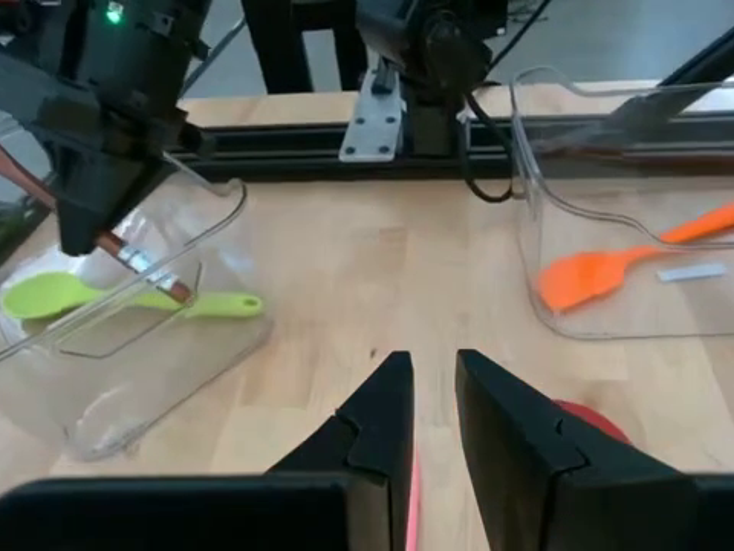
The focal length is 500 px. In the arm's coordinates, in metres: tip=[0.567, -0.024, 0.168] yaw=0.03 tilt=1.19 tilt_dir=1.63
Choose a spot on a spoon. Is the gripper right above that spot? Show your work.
Spoon: at (51, 293)
Spot straight below the gripper: below the image
Gap right in the image: about -0.269 m
Gap up in the image: about 0.197 m
Image right, in the arm's axes = (cos(yaw), sin(yaw)) = (cos(0.03), sin(0.03)) = (1.000, 0.030)
Image up, in the arm's axes = (-sin(yaw), cos(yaw)) = (-0.030, 1.000)
Move = gap right * image right + gap up * image up = -0.269 * (1.000, 0.030) + 0.197 * (-0.030, 1.000) = (-0.275, 0.189) m
Target = tip + move = (0.567, -0.024) + (-0.275, 0.189) = (0.292, 0.165) m
Distance to move = sqrt((-0.275)^2 + 0.189^2) = 0.334 m
Lined up (within 0.02 m)? 0.334 >= 0.02, so no
